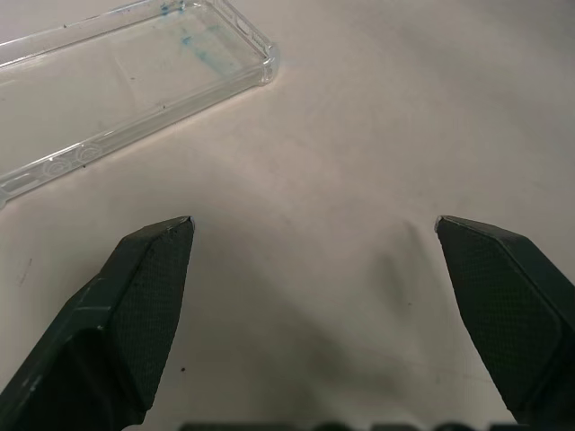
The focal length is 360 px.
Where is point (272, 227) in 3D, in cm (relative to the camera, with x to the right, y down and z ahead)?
(-0.5, 0.4, 11.7)

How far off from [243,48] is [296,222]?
0.087 meters

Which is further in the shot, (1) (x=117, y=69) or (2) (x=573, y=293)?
(1) (x=117, y=69)

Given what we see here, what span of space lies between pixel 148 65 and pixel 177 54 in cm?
1.3

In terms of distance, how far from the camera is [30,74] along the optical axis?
0.139 meters

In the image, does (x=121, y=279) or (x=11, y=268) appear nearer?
(x=121, y=279)

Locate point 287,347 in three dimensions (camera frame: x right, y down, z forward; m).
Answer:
(0.000, 0.036, 0.098)

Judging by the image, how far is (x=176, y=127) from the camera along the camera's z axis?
0.135 meters

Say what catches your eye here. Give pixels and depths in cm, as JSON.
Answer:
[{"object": "case", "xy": [135, 66], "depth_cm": 14.6}]

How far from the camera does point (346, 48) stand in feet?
0.541

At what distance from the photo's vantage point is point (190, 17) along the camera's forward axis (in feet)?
0.538

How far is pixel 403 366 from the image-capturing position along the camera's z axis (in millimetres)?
98

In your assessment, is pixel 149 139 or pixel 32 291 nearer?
pixel 32 291

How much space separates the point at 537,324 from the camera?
0.061 meters

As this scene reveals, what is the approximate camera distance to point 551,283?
0.064 meters

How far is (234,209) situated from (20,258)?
0.066 m

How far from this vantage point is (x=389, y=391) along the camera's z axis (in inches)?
3.71

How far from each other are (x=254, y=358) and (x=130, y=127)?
0.303 ft
